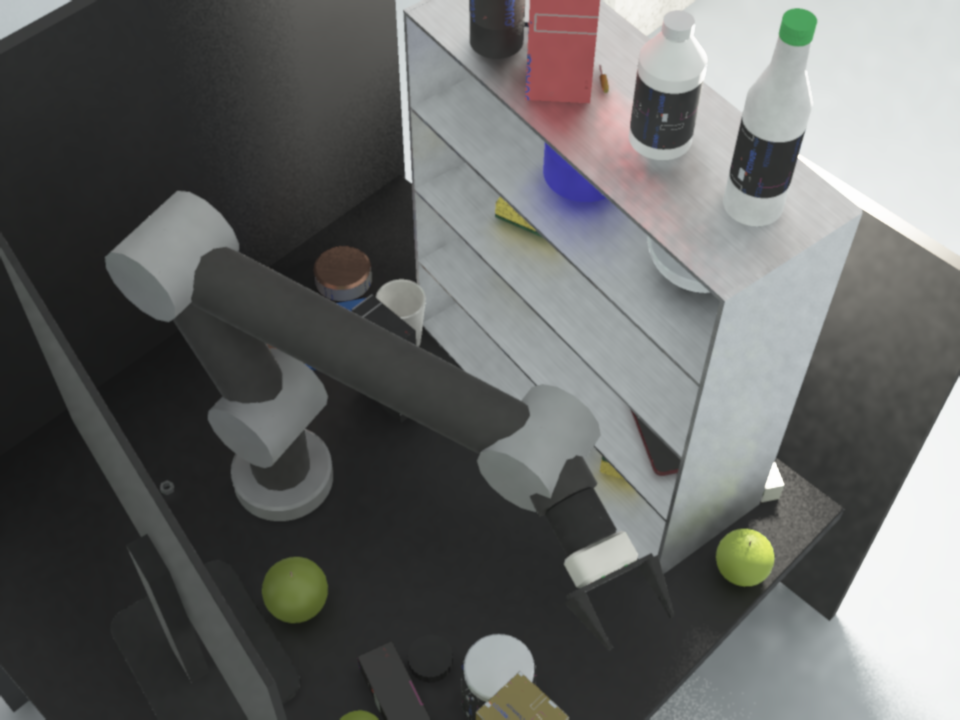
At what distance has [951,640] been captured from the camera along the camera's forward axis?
2.335 m

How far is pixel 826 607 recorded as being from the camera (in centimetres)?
233.4

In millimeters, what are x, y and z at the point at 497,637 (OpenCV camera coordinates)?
(21, 325, 1555)

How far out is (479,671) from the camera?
1530 millimetres

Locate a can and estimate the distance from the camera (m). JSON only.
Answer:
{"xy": [342, 273], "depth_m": 1.971}

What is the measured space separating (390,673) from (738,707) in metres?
0.884

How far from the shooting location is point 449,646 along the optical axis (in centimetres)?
164.3

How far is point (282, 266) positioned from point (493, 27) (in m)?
0.722

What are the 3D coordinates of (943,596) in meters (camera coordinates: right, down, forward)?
(0.834, 0.425, 2.385)

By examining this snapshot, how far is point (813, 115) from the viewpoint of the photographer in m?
3.109

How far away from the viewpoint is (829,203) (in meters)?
1.323

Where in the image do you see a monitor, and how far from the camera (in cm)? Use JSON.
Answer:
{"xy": [168, 572], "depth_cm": 141.0}

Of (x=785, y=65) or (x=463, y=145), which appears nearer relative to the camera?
(x=785, y=65)

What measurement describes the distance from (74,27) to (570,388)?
2.422 ft

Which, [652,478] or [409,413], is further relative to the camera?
[652,478]

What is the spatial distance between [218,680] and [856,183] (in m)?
1.957

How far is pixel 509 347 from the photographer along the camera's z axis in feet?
5.743

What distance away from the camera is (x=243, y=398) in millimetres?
1600

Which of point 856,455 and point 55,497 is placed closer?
point 55,497
